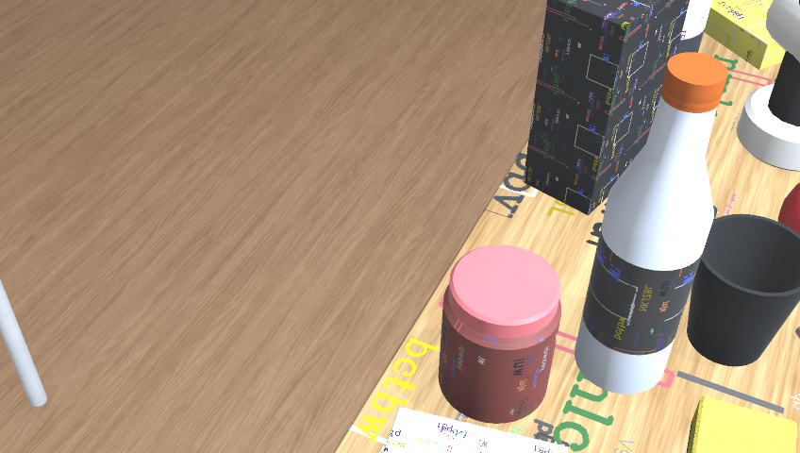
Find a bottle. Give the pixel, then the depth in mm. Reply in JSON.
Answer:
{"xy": [653, 236], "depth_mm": 520}

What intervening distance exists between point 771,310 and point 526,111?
163.9cm

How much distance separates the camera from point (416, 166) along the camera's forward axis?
6.681 feet

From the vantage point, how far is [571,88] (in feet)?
2.238

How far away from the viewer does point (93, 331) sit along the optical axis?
1685 mm

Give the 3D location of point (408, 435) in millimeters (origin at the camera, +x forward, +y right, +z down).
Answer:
(559, 5, 124)

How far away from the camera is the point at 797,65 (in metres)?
0.743

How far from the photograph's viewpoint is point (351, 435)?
0.588 m

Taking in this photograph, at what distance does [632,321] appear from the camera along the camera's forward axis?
1.859 ft

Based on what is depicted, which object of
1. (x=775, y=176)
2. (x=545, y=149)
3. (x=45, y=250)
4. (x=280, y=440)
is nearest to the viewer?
(x=545, y=149)

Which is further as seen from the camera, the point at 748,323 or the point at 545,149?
the point at 545,149

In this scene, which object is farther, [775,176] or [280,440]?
[280,440]

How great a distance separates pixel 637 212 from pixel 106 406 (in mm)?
1254

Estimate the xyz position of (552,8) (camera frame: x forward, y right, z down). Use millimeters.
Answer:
(656, 106, -151)

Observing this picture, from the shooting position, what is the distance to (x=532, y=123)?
725 mm

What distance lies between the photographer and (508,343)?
54.0cm

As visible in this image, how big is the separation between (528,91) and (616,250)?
5.738 feet

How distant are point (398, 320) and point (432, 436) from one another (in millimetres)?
1157
